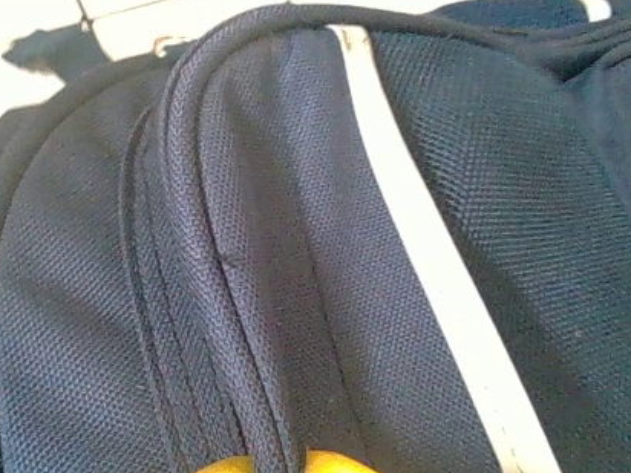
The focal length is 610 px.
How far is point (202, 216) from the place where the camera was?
4.13 inches

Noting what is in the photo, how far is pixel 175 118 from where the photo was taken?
113 mm

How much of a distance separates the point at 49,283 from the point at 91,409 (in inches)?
1.07

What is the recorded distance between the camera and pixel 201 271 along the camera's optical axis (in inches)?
3.92

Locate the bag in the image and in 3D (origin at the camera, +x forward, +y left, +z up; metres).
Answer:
(89, 354), at (0.110, 0.042, -0.022)

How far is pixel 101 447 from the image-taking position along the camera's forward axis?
0.102m

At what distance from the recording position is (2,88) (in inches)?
10.67

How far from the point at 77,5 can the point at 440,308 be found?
0.266m

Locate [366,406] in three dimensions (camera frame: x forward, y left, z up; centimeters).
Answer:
(11.2, -0.9, -3.2)

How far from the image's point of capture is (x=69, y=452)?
10.1 centimetres

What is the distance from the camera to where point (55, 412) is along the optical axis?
10.4cm

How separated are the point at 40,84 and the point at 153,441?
0.735 feet

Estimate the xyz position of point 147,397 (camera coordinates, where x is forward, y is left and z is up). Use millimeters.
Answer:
(107, 31, -29)

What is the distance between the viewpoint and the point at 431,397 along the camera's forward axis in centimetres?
11.2
